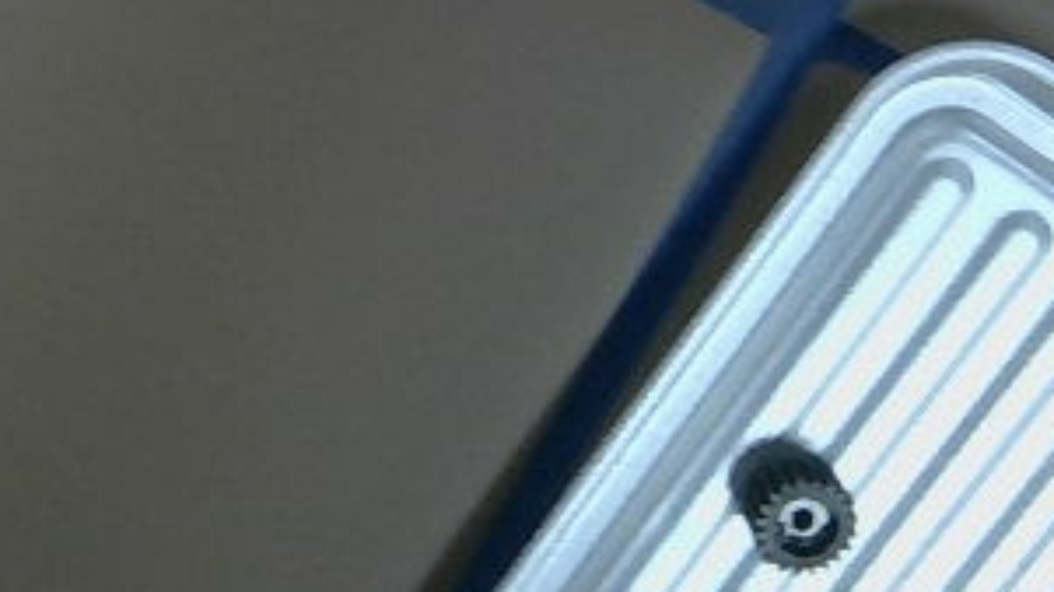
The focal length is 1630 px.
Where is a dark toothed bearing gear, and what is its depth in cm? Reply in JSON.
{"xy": [796, 509], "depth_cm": 34.4}
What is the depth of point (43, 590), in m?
0.35
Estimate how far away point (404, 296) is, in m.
0.34
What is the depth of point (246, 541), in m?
0.35
